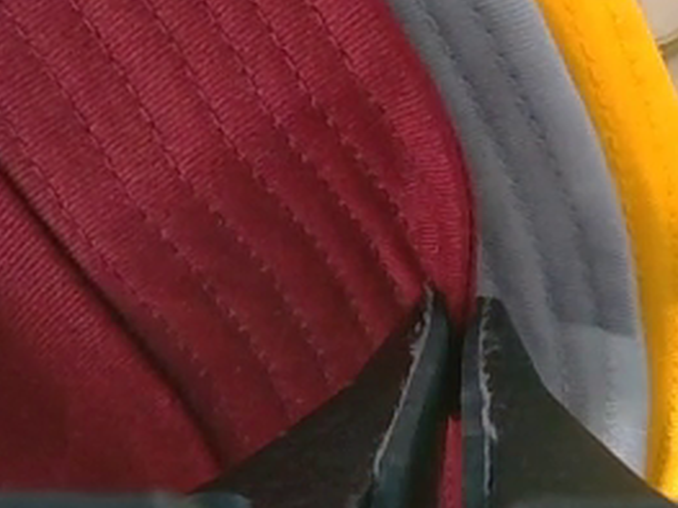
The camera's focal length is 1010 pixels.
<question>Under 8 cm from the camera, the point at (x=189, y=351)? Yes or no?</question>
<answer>No</answer>
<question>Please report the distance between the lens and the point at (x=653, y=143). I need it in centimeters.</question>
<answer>About 12.7 cm</answer>
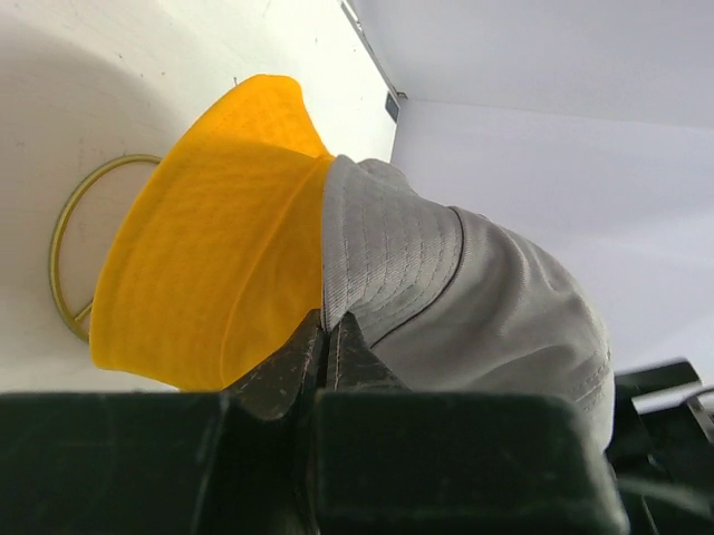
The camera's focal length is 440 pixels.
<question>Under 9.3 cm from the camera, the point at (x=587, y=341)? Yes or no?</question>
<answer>No</answer>
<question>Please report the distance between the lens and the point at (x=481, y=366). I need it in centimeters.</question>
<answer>About 17.8 cm</answer>
